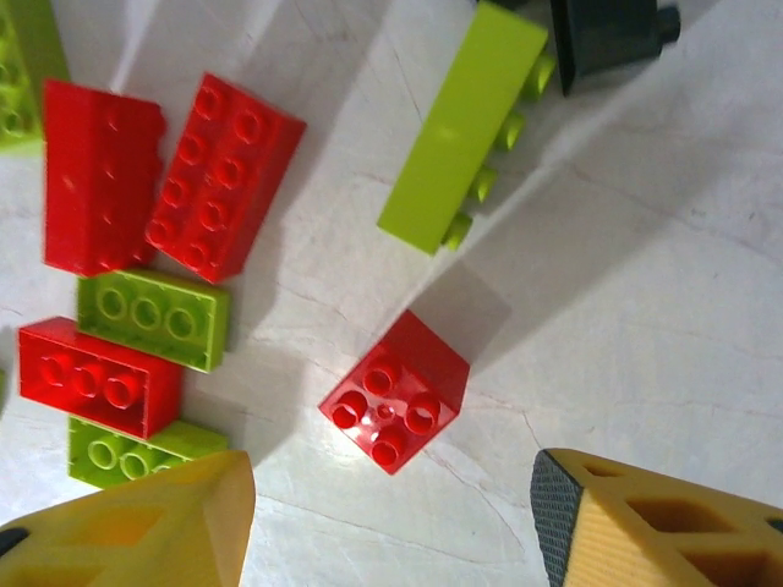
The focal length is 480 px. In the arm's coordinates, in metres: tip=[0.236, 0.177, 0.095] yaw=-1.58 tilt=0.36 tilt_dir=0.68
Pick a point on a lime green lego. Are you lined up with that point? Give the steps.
Lime green lego: at (502, 67)
Where the gripper would land: (431, 385)
Gap right in the image ≈ 0.017 m
Gap up in the image ≈ 0.086 m
Image right, in the arm's axes = (cos(yaw), sin(yaw)) = (cos(-1.58), sin(-1.58)) = (-0.009, -1.000)
Image up, in the arm's axes = (-sin(yaw), cos(yaw)) = (1.000, -0.009)
Move = gap right × image right + gap up × image up = 0.017 × (-0.009, -1.000) + 0.086 × (1.000, -0.009) = (0.086, -0.018) m
New position = tip + move = (0.236, 0.177) + (0.086, -0.018) = (0.322, 0.159) m
Distance to move = √(0.086² + (-0.018)²) = 0.088 m
Lined up (within 0.02 m)? 0.088 ≥ 0.02, so no
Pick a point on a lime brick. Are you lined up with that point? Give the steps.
Lime brick: at (107, 457)
Where the gripper would land: (431, 385)
Gap right in the image ≈ -0.142 m
Gap up in the image ≈ -0.051 m
Image right, in the arm's axes = (cos(yaw), sin(yaw)) = (cos(-1.58), sin(-1.58)) = (-0.009, -1.000)
Image up, in the arm's axes = (-sin(yaw), cos(yaw)) = (1.000, -0.009)
Move = gap right × image right + gap up × image up = -0.142 × (-0.009, -1.000) + (-0.051) × (1.000, -0.009) = (-0.050, 0.142) m
New position = tip + move = (0.236, 0.177) + (-0.050, 0.142) = (0.186, 0.319) m
Distance to move = √((-0.050)² + 0.142²) = 0.151 m
Lined up (within 0.02 m)? 0.151 ≥ 0.02, so no
